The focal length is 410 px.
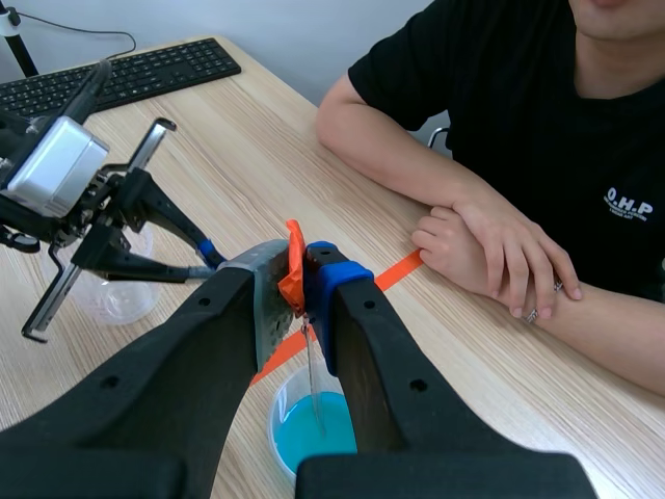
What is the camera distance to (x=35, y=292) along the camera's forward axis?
0.43 m

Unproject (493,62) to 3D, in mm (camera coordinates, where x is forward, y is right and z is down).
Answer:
(480, 183, -220)

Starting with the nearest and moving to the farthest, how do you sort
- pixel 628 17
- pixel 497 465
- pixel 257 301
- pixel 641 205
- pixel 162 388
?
pixel 497 465 < pixel 162 388 < pixel 257 301 < pixel 628 17 < pixel 641 205

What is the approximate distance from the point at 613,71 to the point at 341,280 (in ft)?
1.52

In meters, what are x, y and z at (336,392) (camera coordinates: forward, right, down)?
(0.368, -0.003, 0.131)

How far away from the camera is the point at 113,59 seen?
700 millimetres

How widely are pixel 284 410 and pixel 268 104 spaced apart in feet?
1.71

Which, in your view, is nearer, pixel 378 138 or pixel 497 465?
pixel 497 465

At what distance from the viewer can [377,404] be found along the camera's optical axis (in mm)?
69

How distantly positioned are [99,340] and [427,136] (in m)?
0.72

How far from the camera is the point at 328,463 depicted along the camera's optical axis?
1.76 inches

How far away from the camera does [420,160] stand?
0.52m

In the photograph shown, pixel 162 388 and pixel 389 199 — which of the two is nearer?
pixel 162 388

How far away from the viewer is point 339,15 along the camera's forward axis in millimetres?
791

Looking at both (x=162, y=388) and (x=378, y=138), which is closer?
(x=162, y=388)

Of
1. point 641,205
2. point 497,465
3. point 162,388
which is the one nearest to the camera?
point 497,465

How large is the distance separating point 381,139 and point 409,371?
50.4 centimetres

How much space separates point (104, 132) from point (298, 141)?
292 millimetres

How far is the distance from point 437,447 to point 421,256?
17.87 inches

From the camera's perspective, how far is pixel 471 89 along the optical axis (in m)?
0.51

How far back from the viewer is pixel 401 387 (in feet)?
0.21

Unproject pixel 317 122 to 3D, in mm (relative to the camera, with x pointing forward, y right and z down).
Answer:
(612, -33, -189)

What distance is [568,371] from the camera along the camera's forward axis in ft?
1.41
